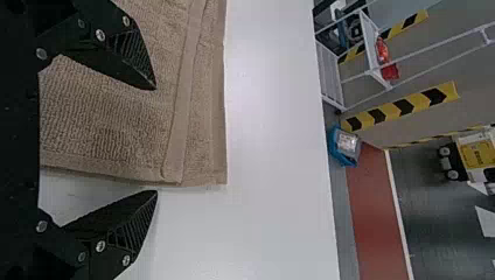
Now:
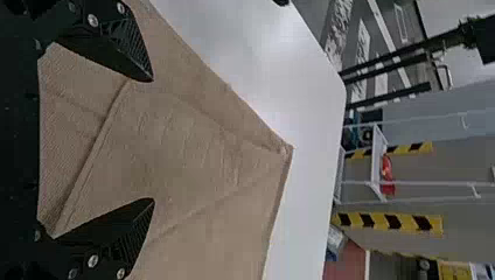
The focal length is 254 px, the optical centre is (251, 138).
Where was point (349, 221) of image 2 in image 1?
[359, 122]
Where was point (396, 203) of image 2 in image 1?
[402, 85]
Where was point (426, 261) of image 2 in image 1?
[446, 148]
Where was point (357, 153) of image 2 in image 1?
[350, 54]
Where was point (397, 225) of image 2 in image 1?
[409, 108]
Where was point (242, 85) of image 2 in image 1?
out of view
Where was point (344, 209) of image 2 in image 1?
[353, 113]
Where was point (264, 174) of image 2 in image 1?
out of view
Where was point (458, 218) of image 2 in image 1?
[471, 76]
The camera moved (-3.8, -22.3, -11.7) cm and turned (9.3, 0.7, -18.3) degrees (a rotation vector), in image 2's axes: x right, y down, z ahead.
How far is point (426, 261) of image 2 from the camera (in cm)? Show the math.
In image 1: (446, 148)
Lens distortion: small
Without the rotation = (446, 148) rotated by (-9.3, -0.7, 18.3) degrees = (429, 252)
Parallax in y = 252 − 261 = -9 px, too small to triangulate
Estimated depth ≈ 419.2 cm
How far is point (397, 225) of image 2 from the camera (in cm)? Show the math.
In image 1: (409, 108)
Lens distortion: small
Without the rotation = (409, 108) rotated by (-9.3, -0.7, 18.3) degrees = (401, 199)
Parallax in y = 199 − 225 = -26 px
Pixels from centre = 199 − 138 = 61 px
Depth = (focal length × move down − pixels from centre × move ahead) ÷ parallax = (254 × (-22.3) − 61 × (-11.7)) ÷ (-26) = (-5664.2 − (-713.7)) ÷ (-26) = -4950.5 ÷ (-26) = 190.4 cm
